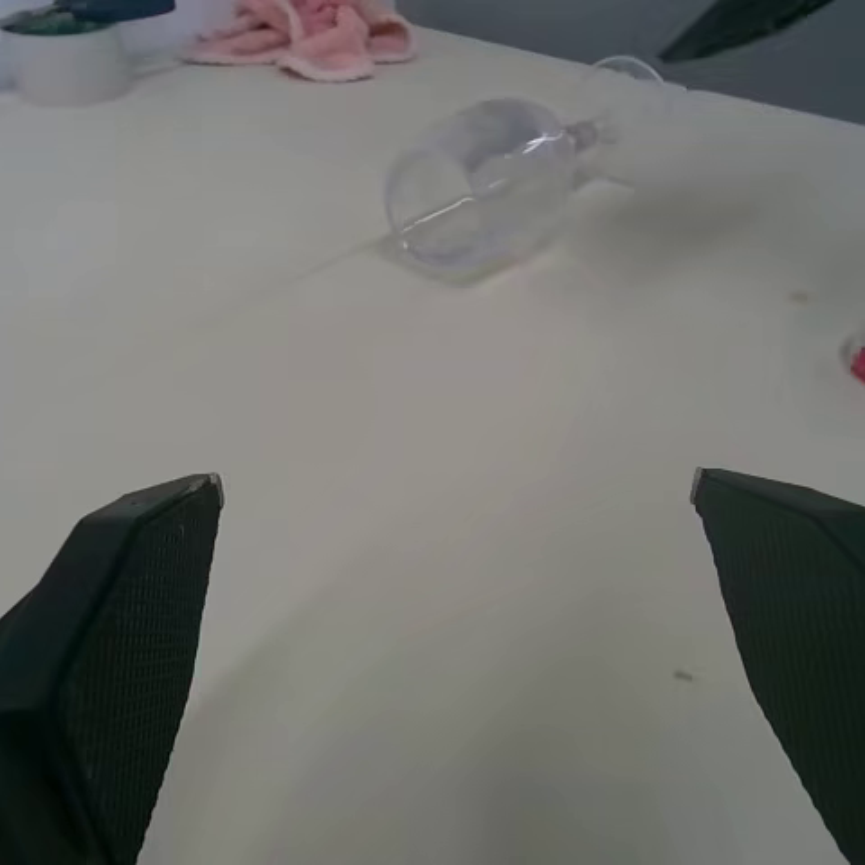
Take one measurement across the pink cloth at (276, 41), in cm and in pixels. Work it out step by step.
True size: about 19.8 cm
Opposite edges: (197, 41), (413, 41)
Size in the image = 413 - 197 = 216 px
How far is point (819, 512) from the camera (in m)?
0.077
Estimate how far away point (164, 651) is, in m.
0.078
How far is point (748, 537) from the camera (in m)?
0.089
